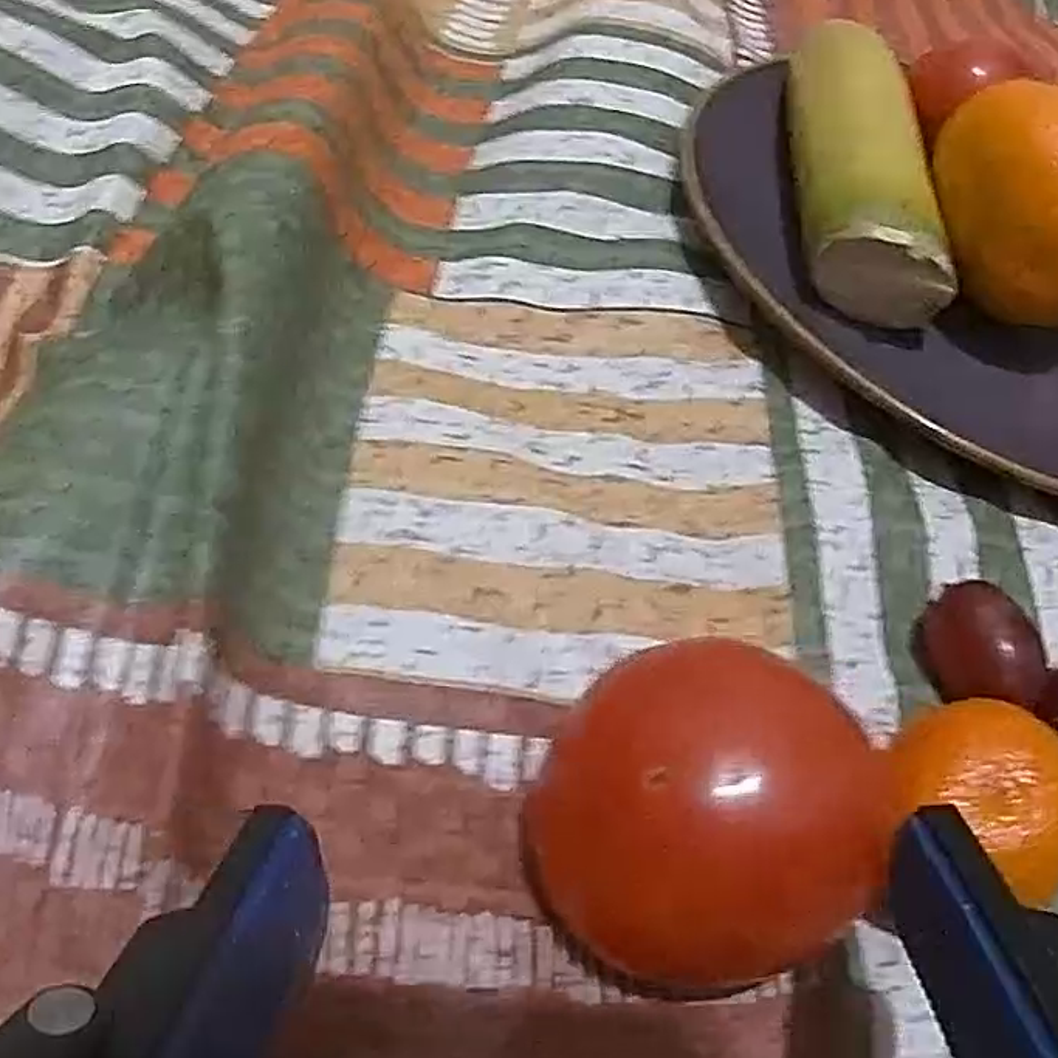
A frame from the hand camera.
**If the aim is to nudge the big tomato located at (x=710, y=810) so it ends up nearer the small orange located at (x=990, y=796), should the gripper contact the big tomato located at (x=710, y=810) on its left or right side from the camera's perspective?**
left

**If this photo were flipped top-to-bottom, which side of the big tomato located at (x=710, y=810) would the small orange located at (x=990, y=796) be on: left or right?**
right

